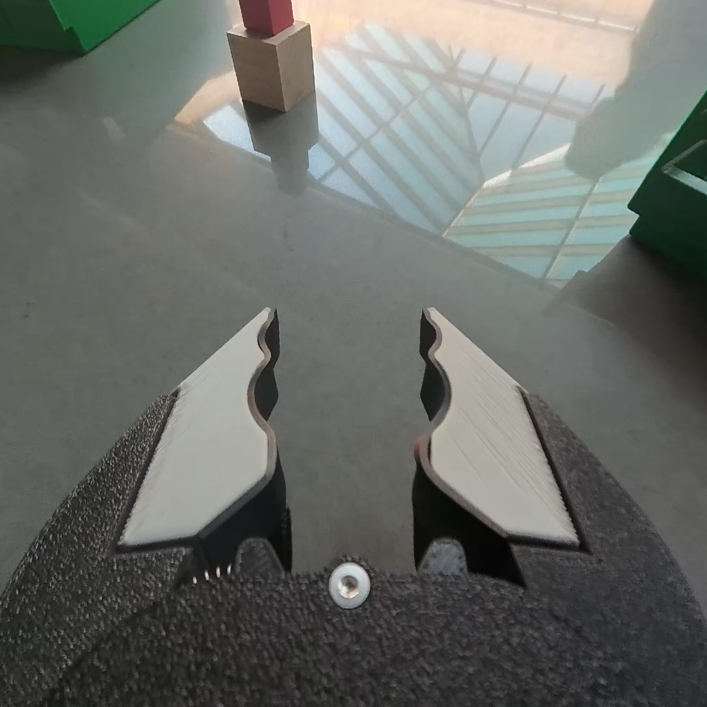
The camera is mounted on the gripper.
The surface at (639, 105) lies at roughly 33.3 cm from the camera.
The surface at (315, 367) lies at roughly 19.9 cm from the camera.
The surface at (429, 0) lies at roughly 46.4 cm from the camera.
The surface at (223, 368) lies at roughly 10.0 cm from the camera.
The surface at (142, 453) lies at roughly 7.6 cm from the camera.
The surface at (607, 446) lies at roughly 17.7 cm from the camera.
